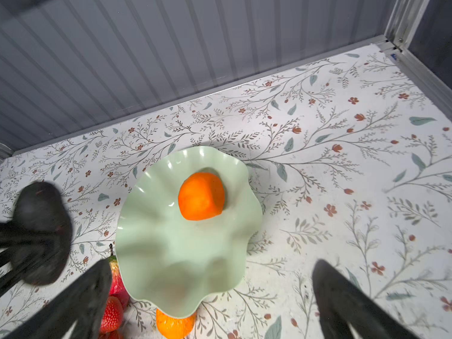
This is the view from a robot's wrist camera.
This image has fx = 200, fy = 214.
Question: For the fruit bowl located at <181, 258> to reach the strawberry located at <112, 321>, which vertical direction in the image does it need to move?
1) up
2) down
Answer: 2) down

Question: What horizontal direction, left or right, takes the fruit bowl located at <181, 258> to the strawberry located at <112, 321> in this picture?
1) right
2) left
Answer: 2) left

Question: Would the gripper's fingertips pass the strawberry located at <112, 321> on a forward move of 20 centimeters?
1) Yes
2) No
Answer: 1) Yes

